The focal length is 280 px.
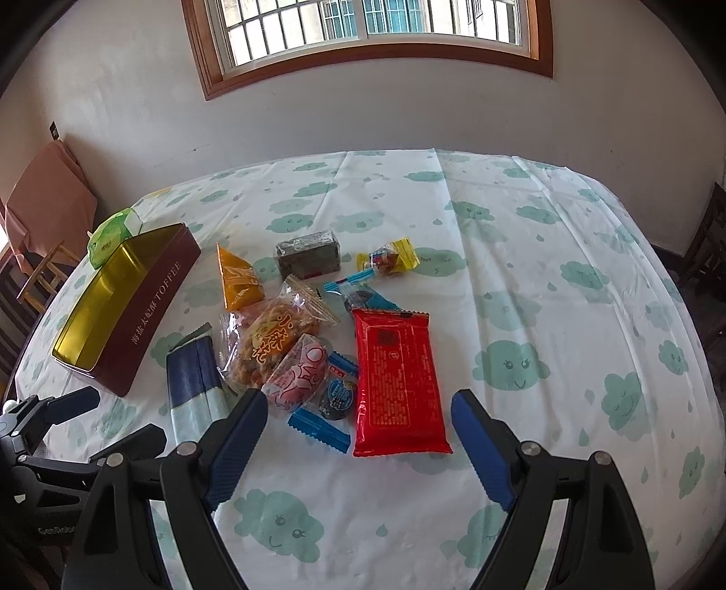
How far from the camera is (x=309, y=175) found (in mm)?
455

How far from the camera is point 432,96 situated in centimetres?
83.2

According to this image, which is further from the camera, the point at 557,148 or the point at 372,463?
the point at 557,148

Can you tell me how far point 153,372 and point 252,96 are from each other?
4.179 ft

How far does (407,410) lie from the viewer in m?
0.161

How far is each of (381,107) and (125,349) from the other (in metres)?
1.171

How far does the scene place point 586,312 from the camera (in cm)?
20.6

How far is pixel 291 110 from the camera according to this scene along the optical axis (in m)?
0.963

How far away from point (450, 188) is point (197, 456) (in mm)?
419

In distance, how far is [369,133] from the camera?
101.0cm

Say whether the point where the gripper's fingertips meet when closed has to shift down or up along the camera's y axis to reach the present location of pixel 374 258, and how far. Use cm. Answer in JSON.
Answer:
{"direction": "up", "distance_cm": 8.8}

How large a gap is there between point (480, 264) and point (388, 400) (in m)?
0.177

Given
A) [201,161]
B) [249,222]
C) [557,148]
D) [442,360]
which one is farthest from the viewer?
[201,161]

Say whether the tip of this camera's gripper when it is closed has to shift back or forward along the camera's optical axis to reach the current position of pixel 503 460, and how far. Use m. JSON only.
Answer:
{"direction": "back", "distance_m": 0.063}

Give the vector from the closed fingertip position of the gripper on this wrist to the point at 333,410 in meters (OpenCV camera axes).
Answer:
(-0.016, 0.024, 0.039)

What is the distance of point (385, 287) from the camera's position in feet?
0.843

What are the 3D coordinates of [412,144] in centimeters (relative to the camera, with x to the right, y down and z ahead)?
(23.5, -72.2, 101.2)

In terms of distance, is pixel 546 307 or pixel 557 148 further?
pixel 557 148

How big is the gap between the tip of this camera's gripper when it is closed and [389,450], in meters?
0.050

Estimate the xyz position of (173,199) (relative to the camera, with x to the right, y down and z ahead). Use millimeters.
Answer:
(-457, -286, 540)

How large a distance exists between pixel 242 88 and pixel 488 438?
56.97 inches

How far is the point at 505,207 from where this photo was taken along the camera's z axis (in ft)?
1.070

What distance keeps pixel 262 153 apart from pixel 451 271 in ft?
4.189

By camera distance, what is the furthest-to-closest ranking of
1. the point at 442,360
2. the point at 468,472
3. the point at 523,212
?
the point at 523,212
the point at 442,360
the point at 468,472

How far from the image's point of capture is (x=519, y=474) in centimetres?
6.2

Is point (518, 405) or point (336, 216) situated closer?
point (518, 405)

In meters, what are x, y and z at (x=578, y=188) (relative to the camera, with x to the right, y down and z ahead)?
(0.416, -0.236, 0.362)
